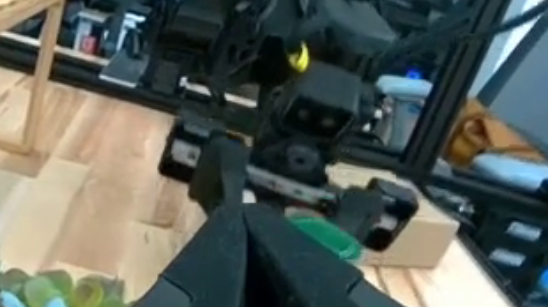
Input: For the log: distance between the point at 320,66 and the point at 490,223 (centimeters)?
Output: 52.4
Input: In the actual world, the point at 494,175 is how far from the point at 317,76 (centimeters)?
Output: 58.2
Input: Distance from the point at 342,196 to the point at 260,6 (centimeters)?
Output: 19.8
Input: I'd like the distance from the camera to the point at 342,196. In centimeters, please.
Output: 40.9
